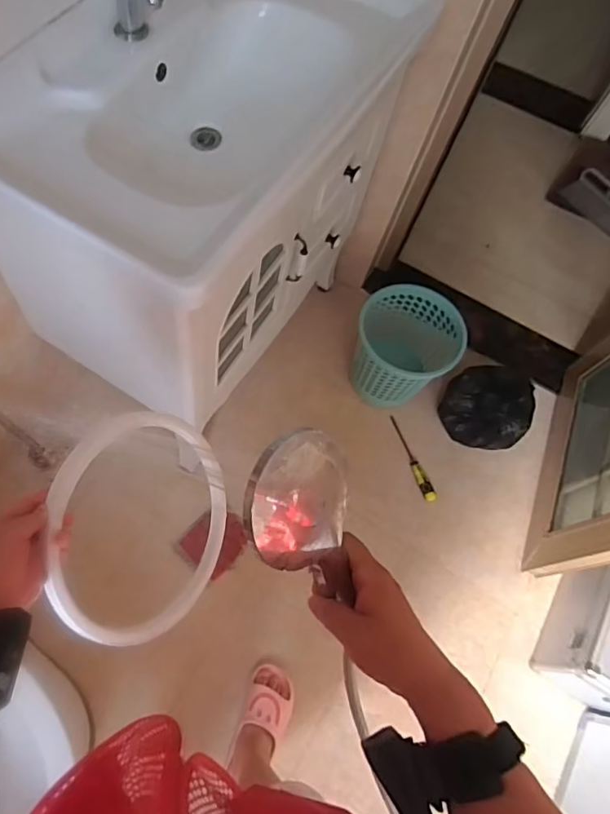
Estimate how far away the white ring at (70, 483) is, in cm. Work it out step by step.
Endpoints: (135, 411), (135, 645)
Physical size ≈ 28.2 cm
Size in pixels = 645 − 411 = 234 px
Focal length ≈ 540 px
Distance from the camera = focal length × physical size / size in pixels = 540 × 28.2 / 234 = 65.1 cm
